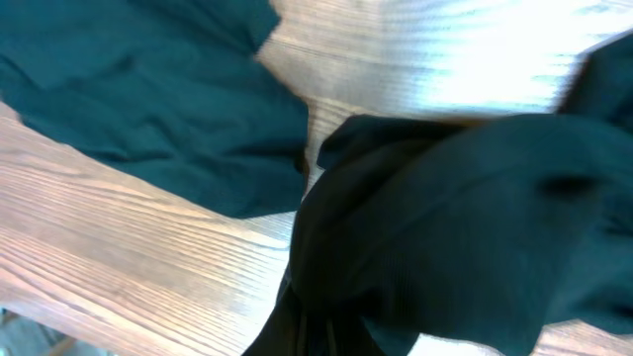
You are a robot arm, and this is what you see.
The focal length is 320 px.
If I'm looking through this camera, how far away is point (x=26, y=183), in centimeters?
41.8 cm

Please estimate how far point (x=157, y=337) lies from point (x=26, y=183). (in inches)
10.6 in

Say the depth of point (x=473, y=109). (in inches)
11.1 in

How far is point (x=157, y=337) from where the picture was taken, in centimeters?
43.6 cm

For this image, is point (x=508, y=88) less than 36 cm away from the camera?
yes

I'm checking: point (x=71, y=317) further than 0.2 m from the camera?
yes

